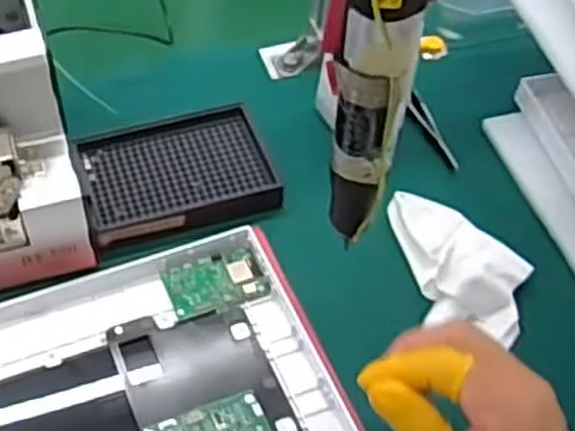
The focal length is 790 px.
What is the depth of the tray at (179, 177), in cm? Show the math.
Edge pixels: (84, 197), (267, 155)
True size ≈ 13.6 cm
Apparent size = √((267 - 84)² + (197 - 155)²) = 188 px
Depth = focal length · true size / apparent size = 790 · 13.6 / 188 = 57.1 cm
